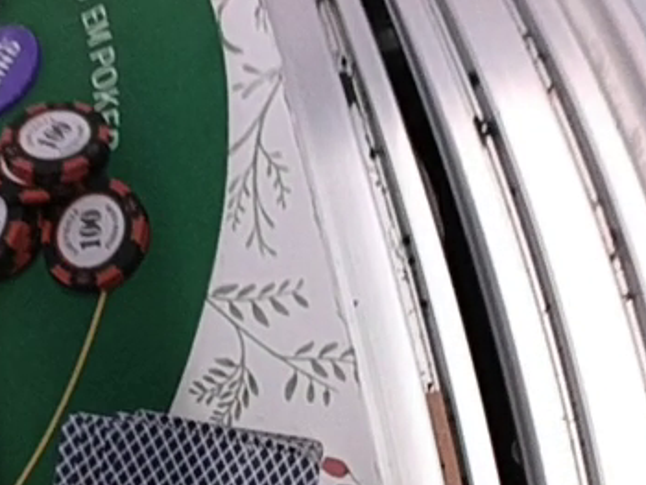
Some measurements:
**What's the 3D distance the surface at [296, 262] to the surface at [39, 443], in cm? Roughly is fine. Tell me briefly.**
Estimated: 11 centimetres.

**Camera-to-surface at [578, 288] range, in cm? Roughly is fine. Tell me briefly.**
Roughly 19 centimetres.

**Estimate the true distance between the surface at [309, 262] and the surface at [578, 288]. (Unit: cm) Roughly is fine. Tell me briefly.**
9 centimetres

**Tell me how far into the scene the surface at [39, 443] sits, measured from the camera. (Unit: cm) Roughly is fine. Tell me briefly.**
Depth: 19 centimetres.

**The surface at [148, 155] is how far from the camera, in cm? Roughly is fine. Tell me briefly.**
Around 22 centimetres.

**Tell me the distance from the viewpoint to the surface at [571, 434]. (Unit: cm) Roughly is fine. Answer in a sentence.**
I'd estimate 18 centimetres.

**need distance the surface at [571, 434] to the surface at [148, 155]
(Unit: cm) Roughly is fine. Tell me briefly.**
Roughly 17 centimetres in a straight line.

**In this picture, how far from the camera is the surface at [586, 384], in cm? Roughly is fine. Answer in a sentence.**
The surface at [586, 384] sits about 18 centimetres away.

